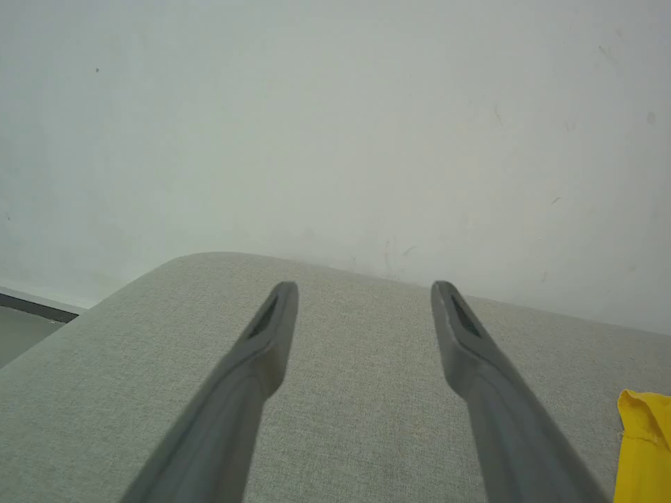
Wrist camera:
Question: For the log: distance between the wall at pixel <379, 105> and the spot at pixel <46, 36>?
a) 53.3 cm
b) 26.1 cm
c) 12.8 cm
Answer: a) 53.3 cm

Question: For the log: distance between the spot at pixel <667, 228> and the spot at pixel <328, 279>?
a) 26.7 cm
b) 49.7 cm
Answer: b) 49.7 cm

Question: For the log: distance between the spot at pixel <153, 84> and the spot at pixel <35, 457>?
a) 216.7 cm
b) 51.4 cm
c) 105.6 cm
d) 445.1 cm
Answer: b) 51.4 cm

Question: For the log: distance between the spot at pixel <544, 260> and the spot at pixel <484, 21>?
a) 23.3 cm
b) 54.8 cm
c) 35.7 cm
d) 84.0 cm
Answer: c) 35.7 cm

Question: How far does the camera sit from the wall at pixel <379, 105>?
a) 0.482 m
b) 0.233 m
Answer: a) 0.482 m

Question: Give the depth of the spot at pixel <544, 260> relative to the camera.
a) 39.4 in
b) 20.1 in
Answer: b) 20.1 in

